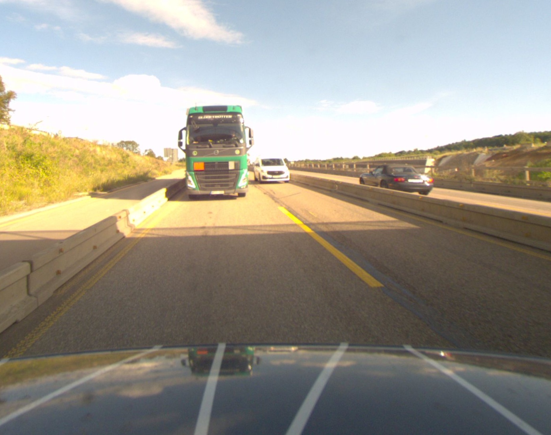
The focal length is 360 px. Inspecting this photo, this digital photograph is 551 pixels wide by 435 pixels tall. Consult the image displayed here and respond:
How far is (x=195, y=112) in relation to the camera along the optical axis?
13.5 metres

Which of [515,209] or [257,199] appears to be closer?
[515,209]

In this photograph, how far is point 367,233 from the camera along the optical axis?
8.05 m

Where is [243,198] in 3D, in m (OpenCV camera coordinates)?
(-1.43, -0.84, 15.27)

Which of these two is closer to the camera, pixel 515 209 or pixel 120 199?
pixel 515 209

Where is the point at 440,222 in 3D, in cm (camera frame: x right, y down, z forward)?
(351, 4, 863)

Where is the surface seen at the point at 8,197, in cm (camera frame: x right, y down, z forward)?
(-1047, -70, 1279)

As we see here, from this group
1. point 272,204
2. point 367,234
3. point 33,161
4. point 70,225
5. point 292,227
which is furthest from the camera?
point 33,161

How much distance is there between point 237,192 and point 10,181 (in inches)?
397

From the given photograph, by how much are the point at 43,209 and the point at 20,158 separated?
10.2 meters

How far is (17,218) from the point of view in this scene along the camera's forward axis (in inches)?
397

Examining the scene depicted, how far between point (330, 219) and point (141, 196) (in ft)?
34.6

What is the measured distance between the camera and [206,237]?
7.81 meters

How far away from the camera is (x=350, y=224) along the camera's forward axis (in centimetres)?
919

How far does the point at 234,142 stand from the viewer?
15140mm

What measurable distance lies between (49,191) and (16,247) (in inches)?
332

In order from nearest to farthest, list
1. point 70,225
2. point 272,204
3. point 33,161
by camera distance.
point 70,225, point 272,204, point 33,161

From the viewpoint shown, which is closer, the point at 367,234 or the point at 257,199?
the point at 367,234

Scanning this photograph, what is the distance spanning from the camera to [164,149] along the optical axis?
5638cm

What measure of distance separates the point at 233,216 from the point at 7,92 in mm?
60947

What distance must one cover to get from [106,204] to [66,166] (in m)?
11.2

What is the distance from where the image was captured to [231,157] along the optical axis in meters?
14.1

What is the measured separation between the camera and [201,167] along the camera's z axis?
43.3 ft
